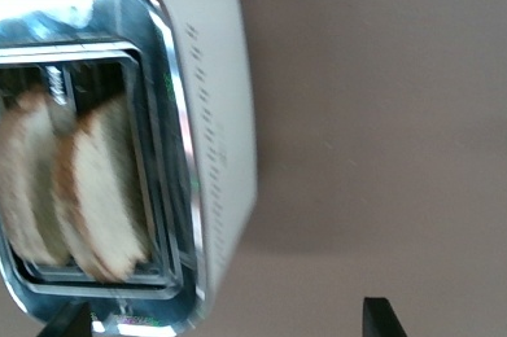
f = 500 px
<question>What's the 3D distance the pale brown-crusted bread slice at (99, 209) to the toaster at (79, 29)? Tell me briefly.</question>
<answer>~0.102 meters</answer>
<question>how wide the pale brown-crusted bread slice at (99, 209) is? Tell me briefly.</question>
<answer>Probably around 0.051 meters.</answer>
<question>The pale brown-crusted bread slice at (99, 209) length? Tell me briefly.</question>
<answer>Roughly 0.100 meters at its longest.</answer>
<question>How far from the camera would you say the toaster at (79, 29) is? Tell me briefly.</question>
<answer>I'd estimate 0.279 meters.</answer>
